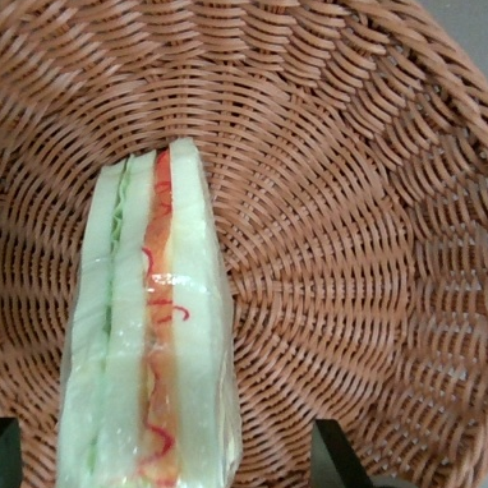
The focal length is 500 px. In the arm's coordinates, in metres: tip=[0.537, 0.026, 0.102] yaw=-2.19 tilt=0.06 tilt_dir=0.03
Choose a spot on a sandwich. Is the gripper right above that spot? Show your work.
Sandwich: at (146, 363)
Spot straight below the gripper: (169, 425)
Error right in the picture ≈ -0.007 m
Error up in the picture ≈ 0.023 m
Picture right, in the arm's axes = (cos(yaw), sin(yaw)) = (cos(-2.19), sin(-2.19)) = (-0.580, -0.814)
Picture up, in the arm's axes = (-sin(yaw), cos(yaw)) = (0.814, -0.580)
Move = error right × picture right + error up × picture up = -0.007 × (-0.580, -0.814) + 0.023 × (0.814, -0.580) = (0.023, -0.008) m
New position = tip + move = (0.537, 0.026) + (0.023, -0.008) = (0.560, 0.018) m
Length of the move = √(0.023² + (-0.008)²) = 0.024 m
Lined up (within 0.02 m)? 0.024 ≥ 0.02, so no
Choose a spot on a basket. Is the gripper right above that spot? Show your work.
Basket: at (394, 210)
Spot straight below the gripper: (169, 425)
Error right in the picture ≈ 0.100 m
Error up in the picture ≈ 0.070 m
Picture right, in the arm's axes = (cos(yaw), sin(yaw)) = (cos(-2.19), sin(-2.19)) = (-0.580, -0.814)
Picture up, in the arm's axes = (-sin(yaw), cos(yaw)) = (0.814, -0.580)
Move = error right × picture right + error up × picture up = 0.100 × (-0.580, -0.814) + 0.070 × (0.814, -0.580) = (-0.001, -0.122) m
New position = tip + move = (0.537, 0.026) + (-0.001, -0.122) = (0.536, -0.096) m
Length of the move = √((-0.001)² + (-0.122)²) = 0.122 m
Lined up (within 0.02 m)? 0.122 ≥ 0.02, so no
